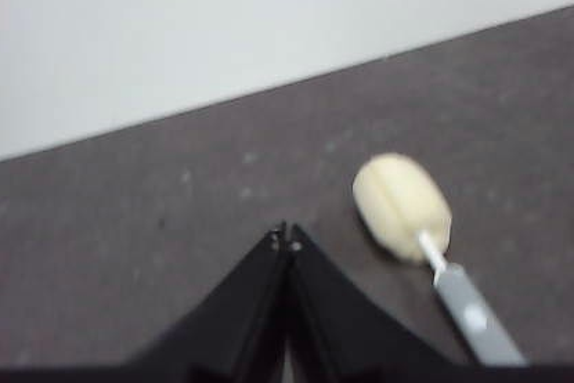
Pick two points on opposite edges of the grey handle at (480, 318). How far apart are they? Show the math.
Real span ~ 1.9 cm
Endpoints: (461, 331), (491, 311)
Span in the image = sqrt((491 - 461)**2 + (331 - 311)**2) = 36 px
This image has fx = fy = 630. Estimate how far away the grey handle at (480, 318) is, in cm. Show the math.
Depth = focal length * real span / span in the image = 630 * 1.9 / 36 = 33.2 cm
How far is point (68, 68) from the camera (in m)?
0.729
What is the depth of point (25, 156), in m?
0.753
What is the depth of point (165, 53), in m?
0.753
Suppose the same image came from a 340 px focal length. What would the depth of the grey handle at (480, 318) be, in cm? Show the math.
Depth = focal length * real span / span in the image = 340 * 1.9 / 36 = 17.9 cm
